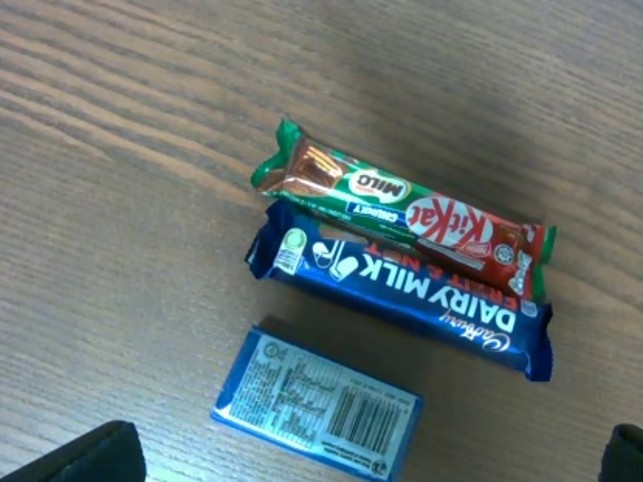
Is the fingertip distance to the small box near <296, 399> shorter than 200mm?
(A) No
(B) Yes
-> (B)
Along the direction of approach, how far does the blue wrapper near <355, 271> lie ahead of the tips?
(A) 314mm
(B) 79mm
(C) 198mm
(D) 125mm
-> (D)
sideways move needed to align with the blue wrapper near <355, 271>?
-> left 5mm
